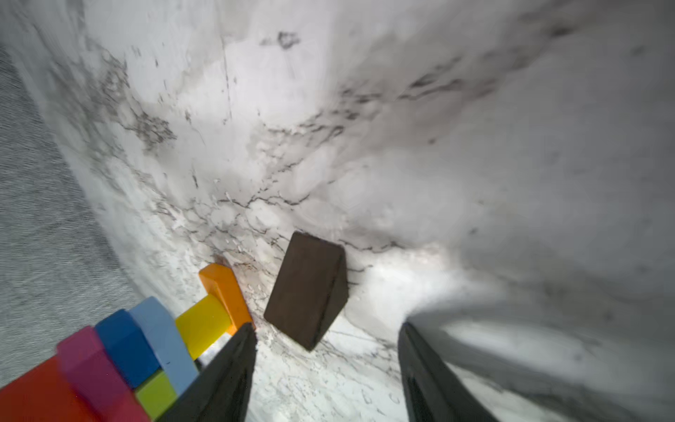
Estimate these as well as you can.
Sliding the red block @ <50, 396> straight sideways out of the frame, which way is the shorter trip, right or left?
Answer: left
After rotating the image 180 degrees, does the red block @ <50, 396> appear to the left of the small dark brown block @ <308, 298>?
Answer: no
